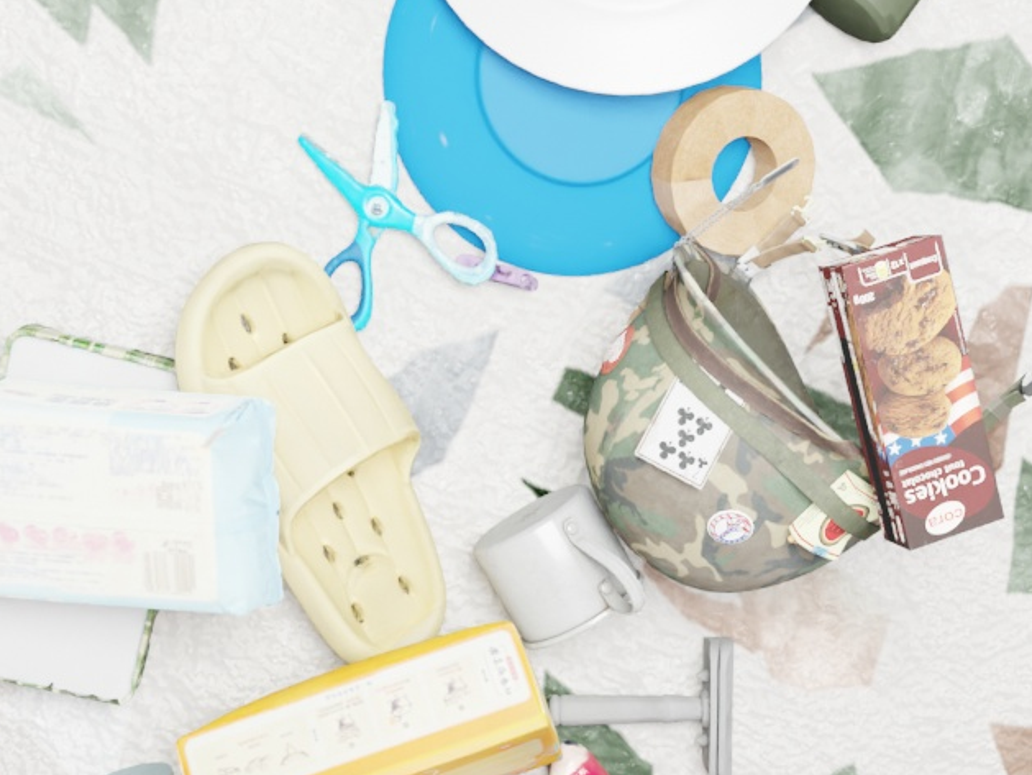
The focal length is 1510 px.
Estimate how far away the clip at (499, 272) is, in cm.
89.1
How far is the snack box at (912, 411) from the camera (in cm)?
72.7
